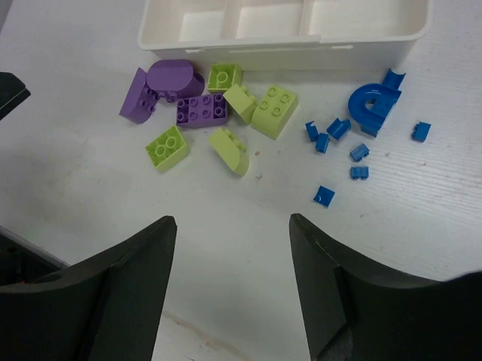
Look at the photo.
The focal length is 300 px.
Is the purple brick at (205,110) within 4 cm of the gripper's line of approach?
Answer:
no
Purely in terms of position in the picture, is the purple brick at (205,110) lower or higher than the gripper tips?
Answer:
higher
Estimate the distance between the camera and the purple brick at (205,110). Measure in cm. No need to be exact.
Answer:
33
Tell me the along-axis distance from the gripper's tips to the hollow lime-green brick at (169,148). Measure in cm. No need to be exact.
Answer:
17
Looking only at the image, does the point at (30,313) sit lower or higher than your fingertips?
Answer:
lower
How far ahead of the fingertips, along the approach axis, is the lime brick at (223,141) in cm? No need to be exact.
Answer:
15
